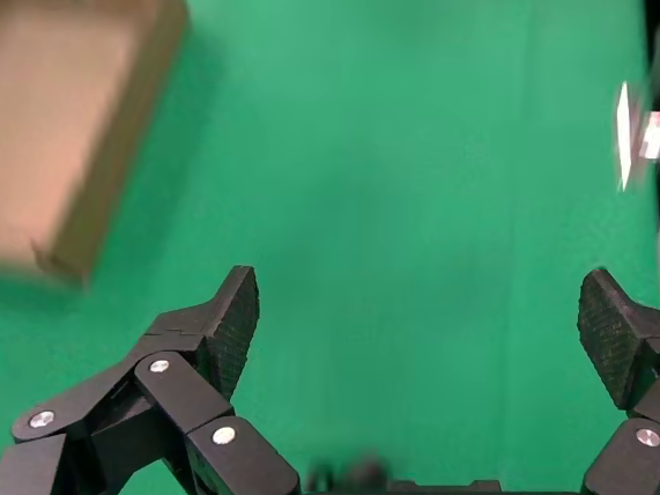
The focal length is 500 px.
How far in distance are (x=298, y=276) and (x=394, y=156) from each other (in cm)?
10.5

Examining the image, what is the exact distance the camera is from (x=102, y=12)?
42.2cm

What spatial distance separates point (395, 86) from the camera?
14.29 inches

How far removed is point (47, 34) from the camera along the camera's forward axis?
0.42m

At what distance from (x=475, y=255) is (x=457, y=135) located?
8.8cm

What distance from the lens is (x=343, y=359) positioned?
30.3 cm

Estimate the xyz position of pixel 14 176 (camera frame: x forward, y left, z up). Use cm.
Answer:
(37.2, 21.5, 4.9)

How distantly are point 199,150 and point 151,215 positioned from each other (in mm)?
56

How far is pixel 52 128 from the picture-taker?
1.262ft

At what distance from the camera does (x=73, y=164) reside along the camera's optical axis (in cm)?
37.2

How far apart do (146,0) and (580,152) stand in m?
0.34

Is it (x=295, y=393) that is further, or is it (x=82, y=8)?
(x=82, y=8)

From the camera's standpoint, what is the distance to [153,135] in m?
0.37

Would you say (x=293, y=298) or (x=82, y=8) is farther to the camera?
(x=82, y=8)

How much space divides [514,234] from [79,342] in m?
0.28

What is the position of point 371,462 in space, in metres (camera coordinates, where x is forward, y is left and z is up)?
(0.282, -0.024, -0.122)

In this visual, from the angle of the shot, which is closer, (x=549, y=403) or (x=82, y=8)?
(x=549, y=403)

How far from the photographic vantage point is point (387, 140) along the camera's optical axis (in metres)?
0.35

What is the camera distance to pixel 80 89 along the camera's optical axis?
15.55 inches

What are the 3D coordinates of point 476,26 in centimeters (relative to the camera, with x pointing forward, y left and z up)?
(37.4, -11.2, 16.8)

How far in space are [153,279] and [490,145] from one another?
0.24 m
